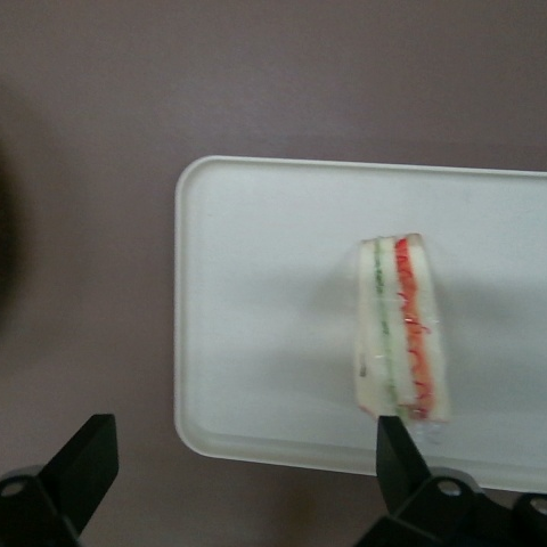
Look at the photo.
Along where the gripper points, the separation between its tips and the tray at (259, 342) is twenty-two centimetres.
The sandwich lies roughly eighteen centimetres from the fingertips.
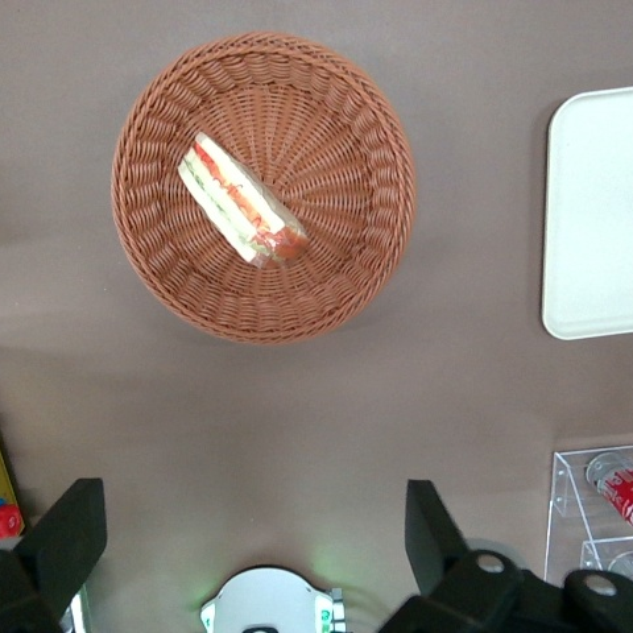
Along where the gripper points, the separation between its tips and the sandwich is thirty-one centimetres.
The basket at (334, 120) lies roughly forty-three centimetres from the fingertips.
